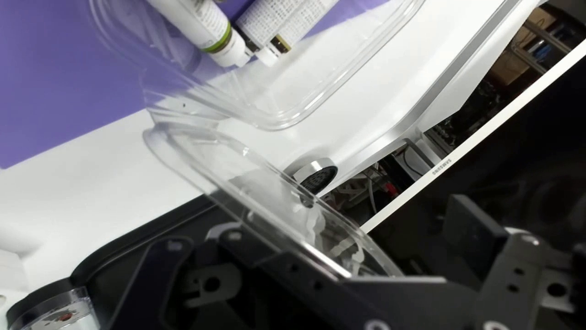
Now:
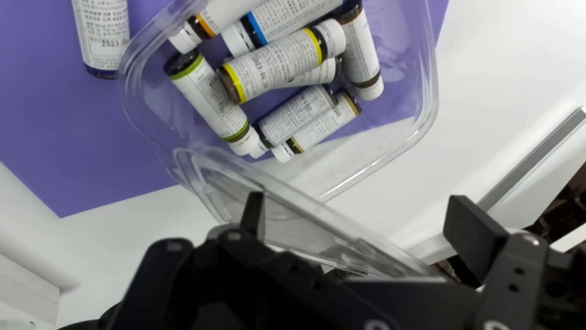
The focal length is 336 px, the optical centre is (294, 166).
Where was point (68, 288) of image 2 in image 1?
[29, 251]
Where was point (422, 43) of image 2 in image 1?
out of view
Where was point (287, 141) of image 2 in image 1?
[272, 39]
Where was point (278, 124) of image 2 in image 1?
[262, 20]
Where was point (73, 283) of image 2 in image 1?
[34, 245]
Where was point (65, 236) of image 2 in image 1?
[15, 193]
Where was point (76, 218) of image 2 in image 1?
[25, 169]
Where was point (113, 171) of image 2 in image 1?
[65, 100]
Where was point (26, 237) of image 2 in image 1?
out of view
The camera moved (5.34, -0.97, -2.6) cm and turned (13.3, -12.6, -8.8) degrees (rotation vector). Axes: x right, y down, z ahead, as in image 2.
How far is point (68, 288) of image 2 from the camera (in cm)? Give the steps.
Same point in image 1: (29, 251)
Lens distortion: small
Without the rotation = (29, 251) rotated by (-13.3, 12.6, 8.8) degrees = (105, 287)
Shift in x = 105 - 68 = 37 px
Pixels from centre = 105 - 294 = -189 px
Depth = (focal length * move right - pixels from centre * move ahead) / shift = (336 * 5.34 - (-189) * (-2.6)) / 37 = (1794.24 - 491.4) / 37 = 1302.84 / 37 = 35.2 cm
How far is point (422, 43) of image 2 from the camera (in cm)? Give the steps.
Same point in image 1: out of view, so can't triangulate
Estimated depth ≈ 27.8 cm
